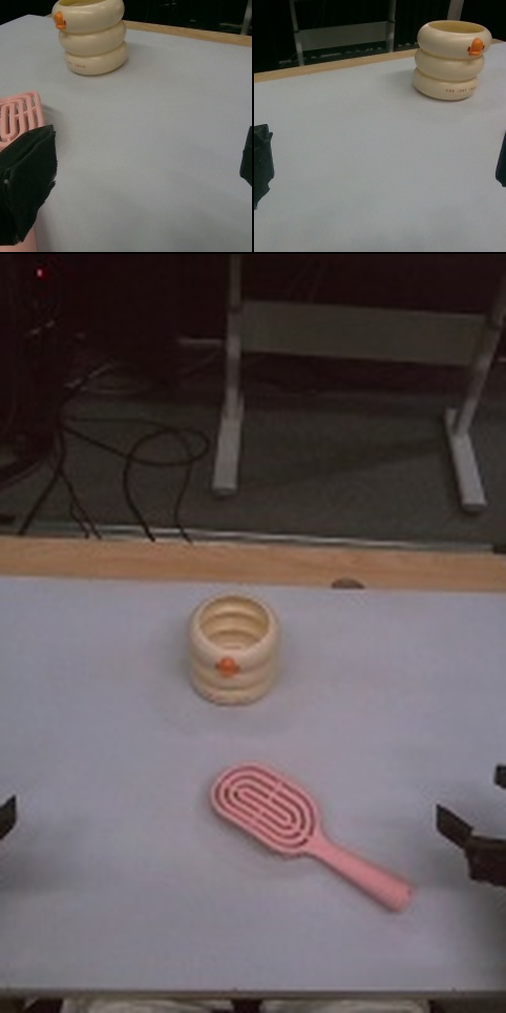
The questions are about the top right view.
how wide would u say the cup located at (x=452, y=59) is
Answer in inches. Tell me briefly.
Measured across, the cup located at (x=452, y=59) comes to 3.8 inches.
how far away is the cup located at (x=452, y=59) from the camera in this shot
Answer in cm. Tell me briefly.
From where the picture was taken, the cup located at (x=452, y=59) is about 31.2 centimeters away.
